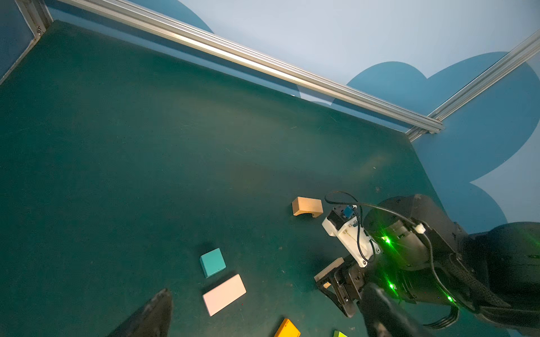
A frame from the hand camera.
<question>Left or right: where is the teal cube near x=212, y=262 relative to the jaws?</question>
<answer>left</answer>
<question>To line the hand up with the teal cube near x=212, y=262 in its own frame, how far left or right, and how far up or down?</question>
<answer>left by 7.7 cm / down by 13.7 cm</answer>
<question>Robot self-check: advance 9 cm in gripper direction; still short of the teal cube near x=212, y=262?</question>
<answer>yes</answer>
